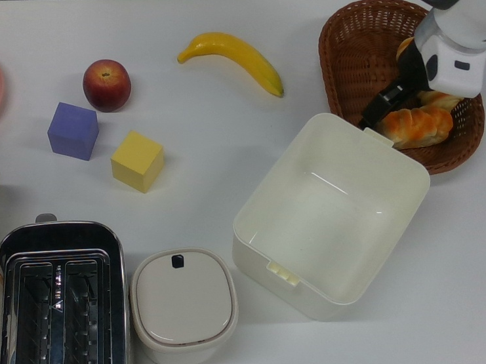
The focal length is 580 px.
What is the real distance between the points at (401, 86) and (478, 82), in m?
0.112
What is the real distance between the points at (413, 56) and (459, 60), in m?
0.070
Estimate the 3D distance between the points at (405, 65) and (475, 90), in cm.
10.7
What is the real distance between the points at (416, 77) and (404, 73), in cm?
2.0
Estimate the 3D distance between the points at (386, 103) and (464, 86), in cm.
11.5
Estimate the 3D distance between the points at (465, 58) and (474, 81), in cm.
3.2
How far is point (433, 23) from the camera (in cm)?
74.9
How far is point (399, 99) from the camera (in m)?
0.862
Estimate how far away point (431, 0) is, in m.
0.709
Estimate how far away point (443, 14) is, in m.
0.732
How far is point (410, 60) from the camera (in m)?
0.811
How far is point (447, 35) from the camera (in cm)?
74.0
